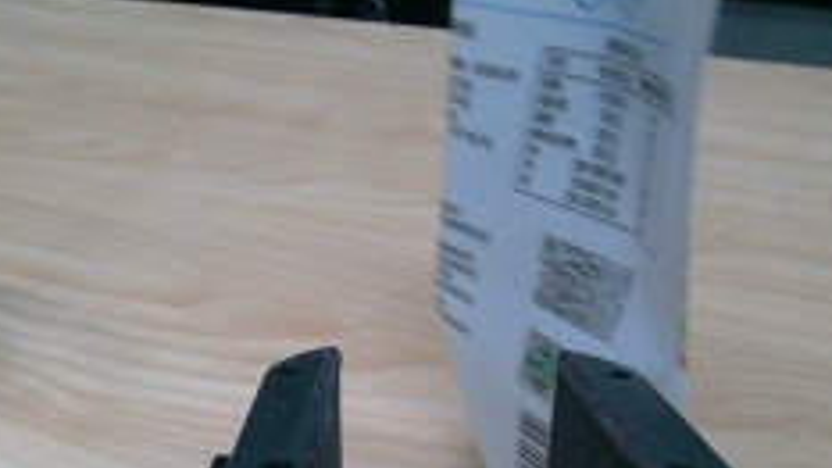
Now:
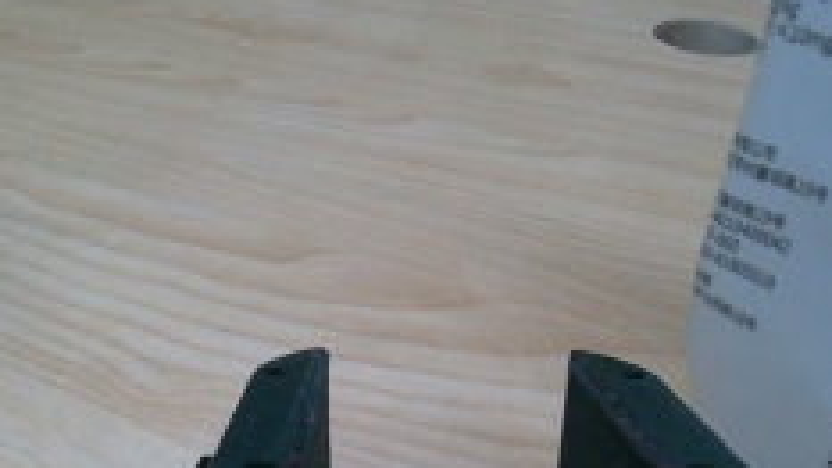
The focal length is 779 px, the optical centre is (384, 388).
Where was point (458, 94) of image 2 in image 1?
[352, 155]
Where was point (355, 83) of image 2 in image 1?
[265, 151]
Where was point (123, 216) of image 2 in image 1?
[57, 275]
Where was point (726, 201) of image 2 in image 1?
[442, 246]
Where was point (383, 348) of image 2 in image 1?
[258, 370]
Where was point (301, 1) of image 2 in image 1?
[228, 79]
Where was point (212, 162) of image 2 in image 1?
[136, 226]
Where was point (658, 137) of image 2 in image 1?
hidden
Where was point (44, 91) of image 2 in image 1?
out of view
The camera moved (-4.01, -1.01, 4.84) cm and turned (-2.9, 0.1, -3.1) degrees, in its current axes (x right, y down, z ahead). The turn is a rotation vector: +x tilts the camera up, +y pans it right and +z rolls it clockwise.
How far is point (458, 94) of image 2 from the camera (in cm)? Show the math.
In image 1: (352, 155)
Lens distortion: small
With the camera's turn undone = (352, 155) rotated by (2.9, -0.1, 3.1) degrees = (364, 110)
Shift in x = 364 - 458 = -94 px
Pixels from centre = 364 - 384 = -20 px
Depth = (focal length * move right - pixels from centre * move ahead) / shift = (779 * (-4.01) - (-20) * 4.84) / (-94) = (-3123.79 - (-96.8)) / (-94) = -3026.99 / (-94) = 32.2 cm
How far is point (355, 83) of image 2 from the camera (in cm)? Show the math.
In image 1: (265, 151)
Lens distortion: small
With the camera's turn undone = (265, 151) rotated by (2.9, -0.1, 3.1) degrees = (276, 101)
Shift in x = 276 - 355 = -79 px
Pixels from centre = 276 - 384 = -108 px
Depth = (focal length * move right - pixels from centre * move ahead) / shift = (779 * (-4.01) - (-108) * 4.84) / (-79) = (-3123.79 - (-522.72)) / (-79) = -2601.07 / (-79) = 32.9 cm
